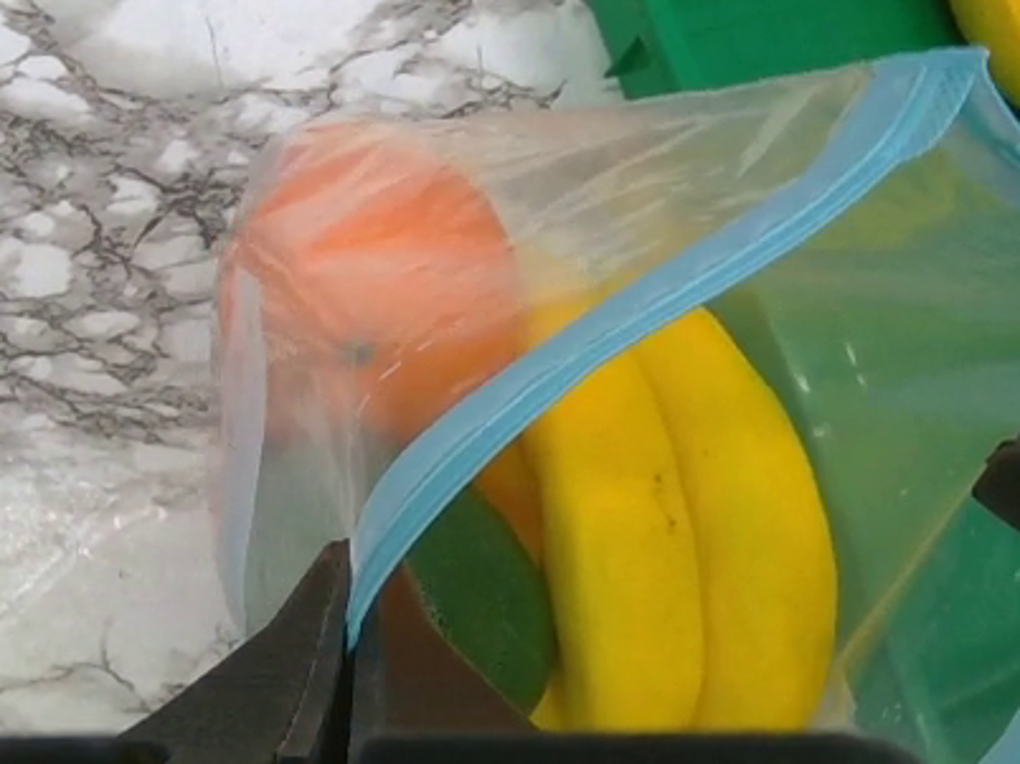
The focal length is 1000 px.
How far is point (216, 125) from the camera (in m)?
0.394
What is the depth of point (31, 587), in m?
0.357
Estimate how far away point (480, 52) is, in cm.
42.0
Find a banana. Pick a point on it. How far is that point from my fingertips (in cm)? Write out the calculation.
Where the fingertips would meet: at (364, 565), depth ~ 14.9 cm
Banana: at (617, 529), depth ~ 23.4 cm
Ahead = object depth - fingertip depth = 23.4 - 14.9 = 8.5 cm
Right of the fingertips ~ 5.6 cm
Down from the fingertips ~ 0.2 cm
Straight-line distance = sqrt(ahead**2 + right**2 + down**2) = sqrt(8.5**2 + 5.6**2 + 0.2**2) = 10.2 cm
